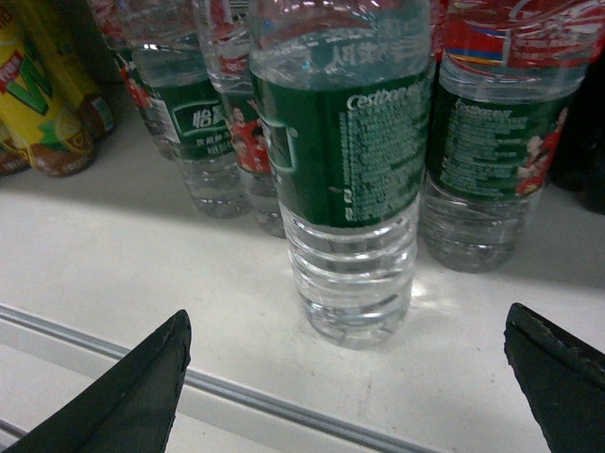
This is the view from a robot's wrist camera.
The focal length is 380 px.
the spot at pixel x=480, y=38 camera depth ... 15.4 cm
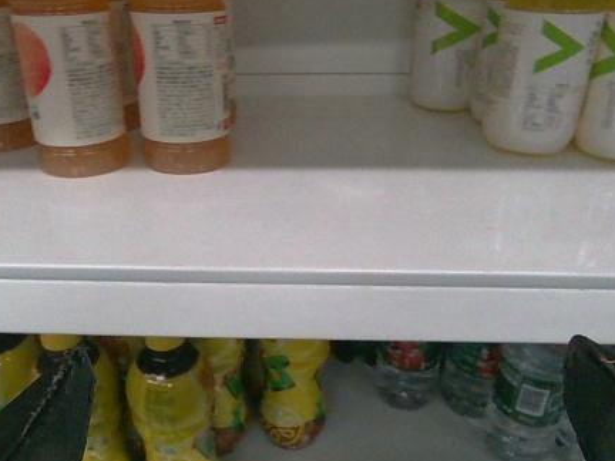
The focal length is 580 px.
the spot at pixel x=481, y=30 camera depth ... 48.9 cm
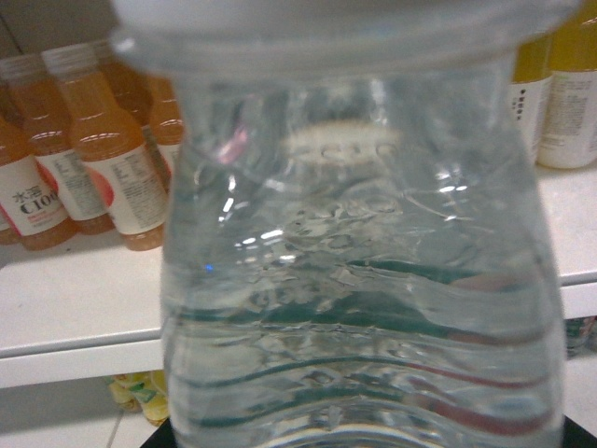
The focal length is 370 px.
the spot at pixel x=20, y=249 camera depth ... 45.5 cm
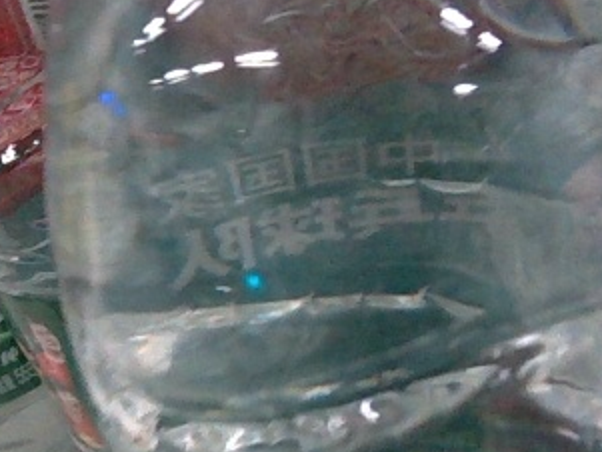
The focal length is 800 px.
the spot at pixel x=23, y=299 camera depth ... 15.4 cm
